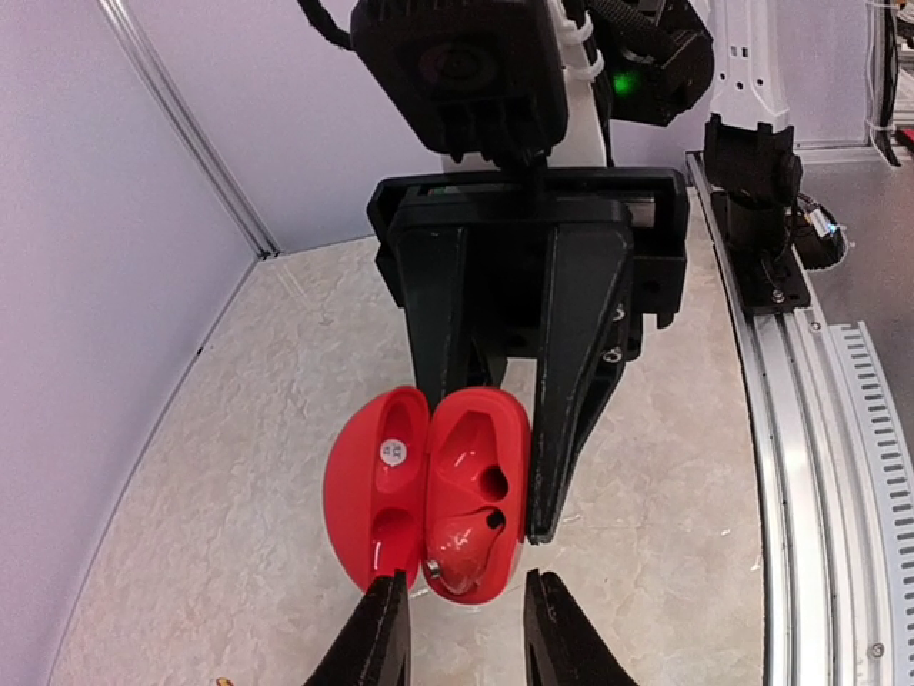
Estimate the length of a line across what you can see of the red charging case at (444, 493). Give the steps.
Real size ≈ 4.2 cm
Edges: (324, 485), (525, 499)
Size in the image = √((525 - 324)² + (499 - 485)²) = 201 px
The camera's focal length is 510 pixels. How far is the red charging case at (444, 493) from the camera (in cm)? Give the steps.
Distance from the camera = focal length · real size / size in the image = 510 · 4.2 / 201 = 10.7 cm
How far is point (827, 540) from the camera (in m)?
0.26
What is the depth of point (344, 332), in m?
0.60
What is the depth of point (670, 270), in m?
0.14
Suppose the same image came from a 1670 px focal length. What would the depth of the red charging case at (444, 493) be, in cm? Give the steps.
Distance from the camera = focal length · real size / size in the image = 1670 · 4.2 / 201 = 34.9 cm
